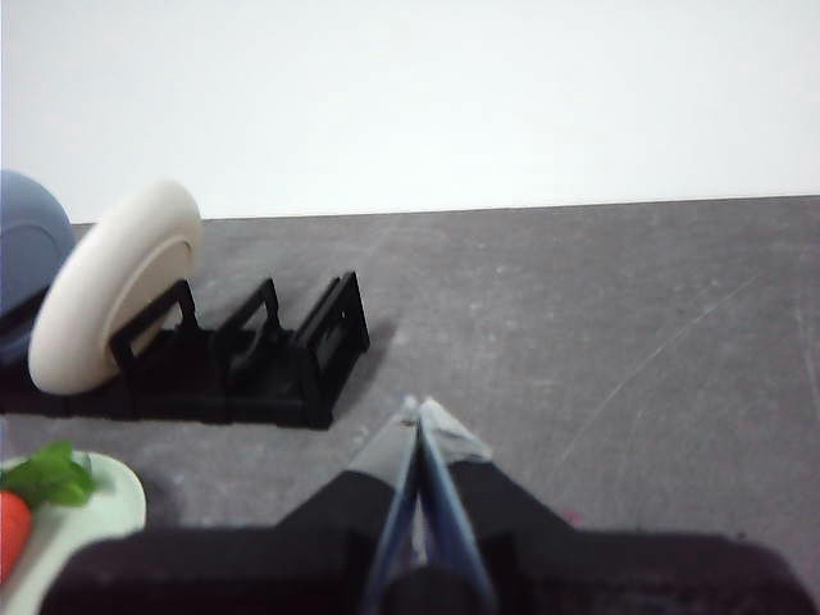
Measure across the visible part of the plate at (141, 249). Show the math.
Physical size: about 18.2 cm
Edge pixels: (38, 387), (185, 191)
Size in pixels = sqrt((185 - 38)^2 + (387 - 191)^2) = 245 px
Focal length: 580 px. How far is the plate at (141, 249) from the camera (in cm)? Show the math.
Depth = focal length * physical size / size in pixels = 580 * 18.2 / 245 = 43.1 cm
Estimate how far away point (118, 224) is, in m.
0.397
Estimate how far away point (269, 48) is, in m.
0.744
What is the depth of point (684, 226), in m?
0.674
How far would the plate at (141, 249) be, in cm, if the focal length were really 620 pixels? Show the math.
Depth = focal length * physical size / size in pixels = 620 * 18.2 / 245 = 46.1 cm
